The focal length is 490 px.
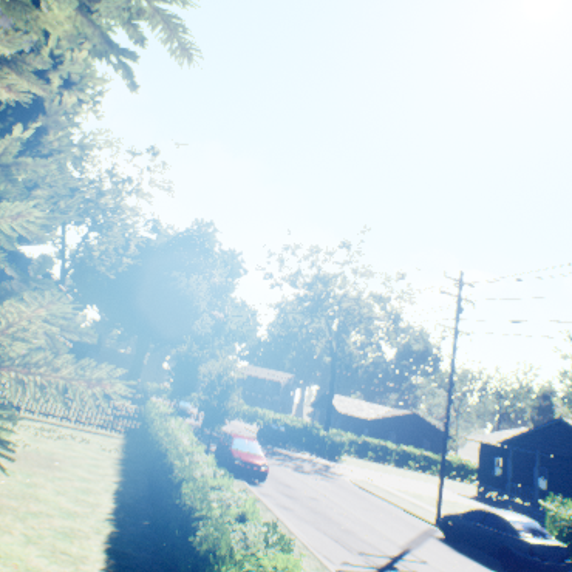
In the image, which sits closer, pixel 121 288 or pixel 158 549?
pixel 158 549

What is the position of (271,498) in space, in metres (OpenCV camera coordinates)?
(-0.68, 8.23, 20.67)

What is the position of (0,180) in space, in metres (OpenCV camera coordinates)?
(-2.88, -1.08, 4.72)

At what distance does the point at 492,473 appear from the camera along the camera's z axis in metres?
46.2

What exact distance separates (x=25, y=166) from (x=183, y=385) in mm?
40884

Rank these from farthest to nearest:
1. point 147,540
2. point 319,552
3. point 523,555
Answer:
1. point 523,555
2. point 319,552
3. point 147,540

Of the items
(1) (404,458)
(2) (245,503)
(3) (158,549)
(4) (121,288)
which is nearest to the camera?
(2) (245,503)

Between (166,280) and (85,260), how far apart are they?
40.7 ft

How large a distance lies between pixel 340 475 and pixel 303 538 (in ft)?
67.2

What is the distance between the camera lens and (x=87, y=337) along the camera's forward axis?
4.89m

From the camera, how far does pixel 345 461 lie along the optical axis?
4885cm

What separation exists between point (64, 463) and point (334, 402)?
178ft

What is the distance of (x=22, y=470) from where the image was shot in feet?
49.0

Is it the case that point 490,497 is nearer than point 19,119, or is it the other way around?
point 19,119

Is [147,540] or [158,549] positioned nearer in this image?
[158,549]

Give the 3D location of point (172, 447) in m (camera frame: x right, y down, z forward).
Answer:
(-3.25, 4.43, 14.35)

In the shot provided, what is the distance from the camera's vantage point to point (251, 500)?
8437mm

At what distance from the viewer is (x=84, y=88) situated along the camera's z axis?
534 inches

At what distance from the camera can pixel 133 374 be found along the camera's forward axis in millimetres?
71810

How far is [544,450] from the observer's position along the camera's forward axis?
3492 cm

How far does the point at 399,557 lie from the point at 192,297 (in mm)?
53741

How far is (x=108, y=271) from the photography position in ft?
200

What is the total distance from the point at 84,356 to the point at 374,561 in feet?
159
